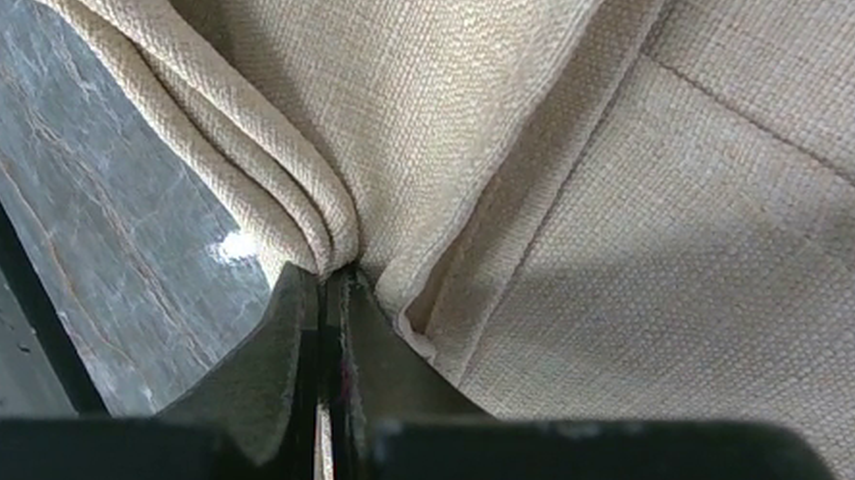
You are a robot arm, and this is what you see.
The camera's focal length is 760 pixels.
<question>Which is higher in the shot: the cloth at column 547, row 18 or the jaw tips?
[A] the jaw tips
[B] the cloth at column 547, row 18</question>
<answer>B</answer>
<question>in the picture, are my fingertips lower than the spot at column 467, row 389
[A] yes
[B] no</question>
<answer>B</answer>
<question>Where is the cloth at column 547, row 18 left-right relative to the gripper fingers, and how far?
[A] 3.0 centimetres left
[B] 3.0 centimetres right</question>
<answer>B</answer>
